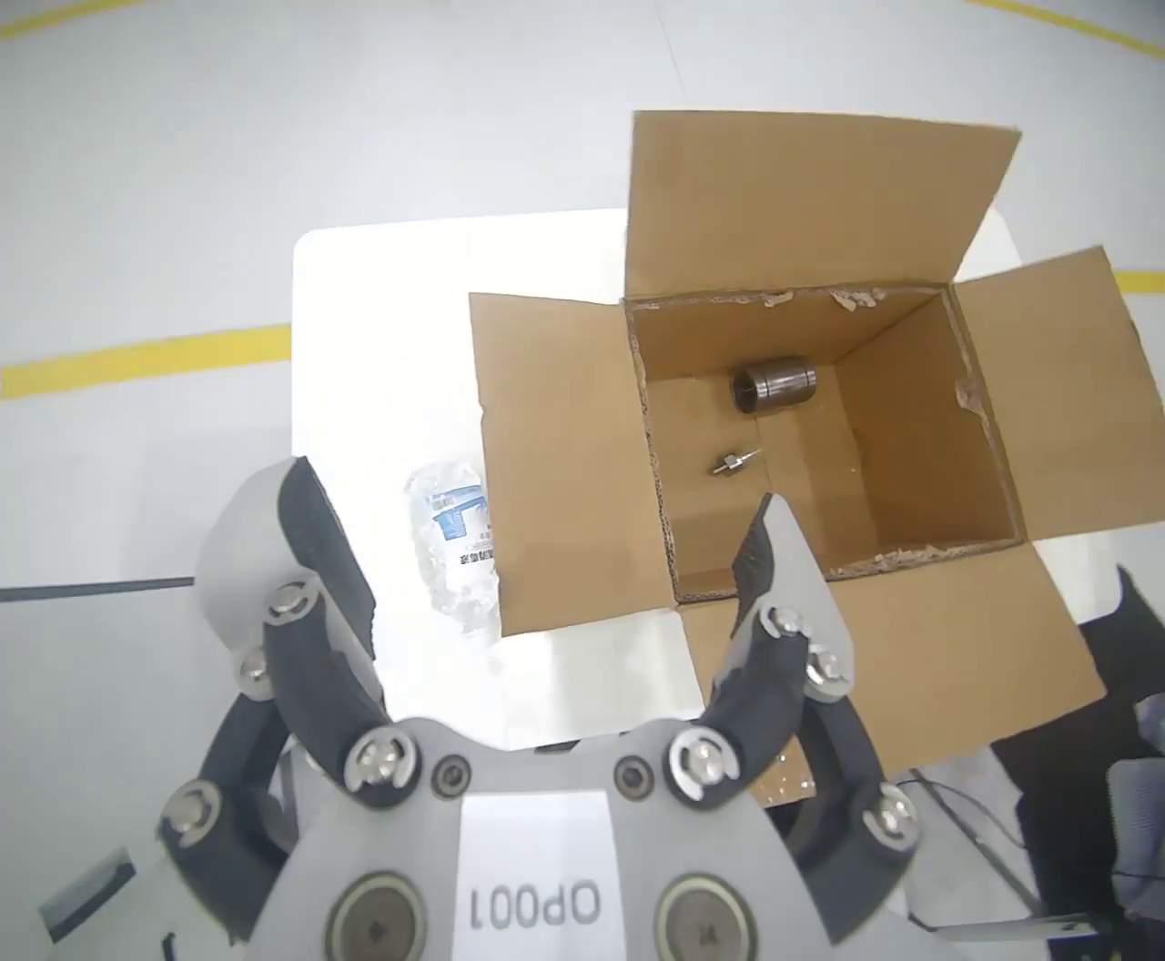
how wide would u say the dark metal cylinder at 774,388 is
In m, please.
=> Maybe 0.051 m.
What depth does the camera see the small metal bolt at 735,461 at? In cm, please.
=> 46.2 cm, roughly.
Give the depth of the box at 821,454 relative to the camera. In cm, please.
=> About 49.3 cm from the camera.
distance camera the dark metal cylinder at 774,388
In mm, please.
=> It's about 451 mm away.
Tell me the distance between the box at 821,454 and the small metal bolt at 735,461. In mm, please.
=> The distance is about 118 mm.
